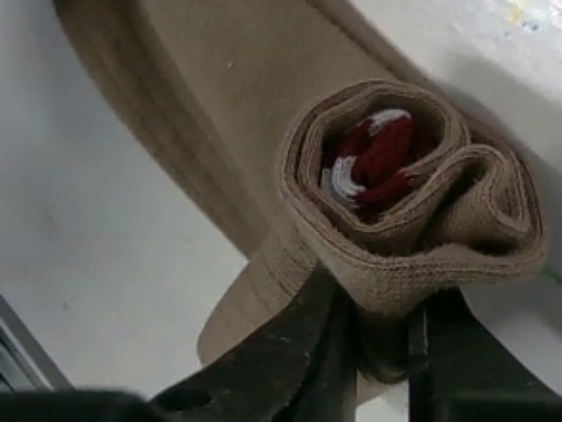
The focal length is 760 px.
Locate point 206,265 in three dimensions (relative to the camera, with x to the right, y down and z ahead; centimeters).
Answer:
(-2.2, 1.6, 24.0)

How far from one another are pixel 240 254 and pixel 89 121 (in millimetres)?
81

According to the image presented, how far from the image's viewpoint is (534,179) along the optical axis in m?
0.137

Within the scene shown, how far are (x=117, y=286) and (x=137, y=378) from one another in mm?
40

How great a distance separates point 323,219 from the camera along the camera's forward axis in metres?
0.124

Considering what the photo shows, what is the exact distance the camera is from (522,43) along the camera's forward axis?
5.11 inches

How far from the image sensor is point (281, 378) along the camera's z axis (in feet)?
0.275

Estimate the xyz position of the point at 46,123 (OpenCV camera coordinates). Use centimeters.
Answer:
(-8.4, -3.3, 29.4)

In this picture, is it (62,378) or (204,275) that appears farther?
(62,378)

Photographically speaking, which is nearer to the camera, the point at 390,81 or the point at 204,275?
the point at 390,81

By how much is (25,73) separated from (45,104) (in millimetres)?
15

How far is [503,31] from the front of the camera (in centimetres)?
13.2

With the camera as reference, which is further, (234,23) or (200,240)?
(200,240)

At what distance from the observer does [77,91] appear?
0.875 ft

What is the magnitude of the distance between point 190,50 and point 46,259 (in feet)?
0.612

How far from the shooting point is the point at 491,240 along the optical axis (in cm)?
12.2

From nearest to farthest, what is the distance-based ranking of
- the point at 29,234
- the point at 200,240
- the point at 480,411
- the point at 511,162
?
the point at 480,411
the point at 511,162
the point at 200,240
the point at 29,234

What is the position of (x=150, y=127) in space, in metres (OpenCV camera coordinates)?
(-0.034, -0.023, 0.209)

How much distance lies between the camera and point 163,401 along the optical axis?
0.253 feet

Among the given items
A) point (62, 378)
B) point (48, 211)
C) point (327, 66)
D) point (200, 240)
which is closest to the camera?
point (327, 66)

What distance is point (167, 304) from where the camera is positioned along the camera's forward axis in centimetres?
26.7

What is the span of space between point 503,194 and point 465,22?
3.5 centimetres
